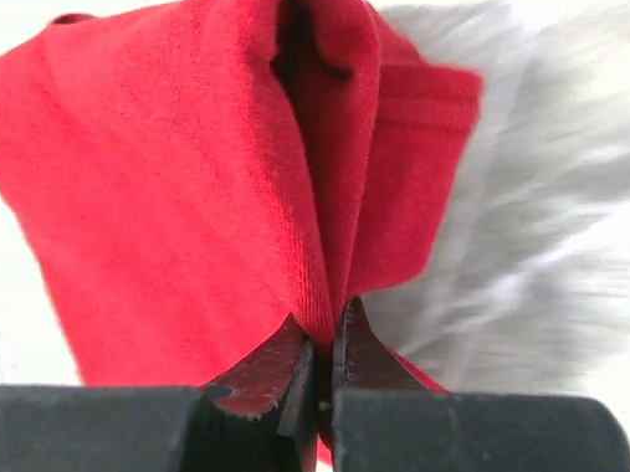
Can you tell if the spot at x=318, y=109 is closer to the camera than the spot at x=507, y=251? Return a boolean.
True

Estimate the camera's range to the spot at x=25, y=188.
0.246 m.

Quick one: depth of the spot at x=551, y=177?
0.187 m.

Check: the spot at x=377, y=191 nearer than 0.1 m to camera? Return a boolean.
False

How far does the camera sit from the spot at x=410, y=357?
0.241 m.

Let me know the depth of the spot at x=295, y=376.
0.083 m.

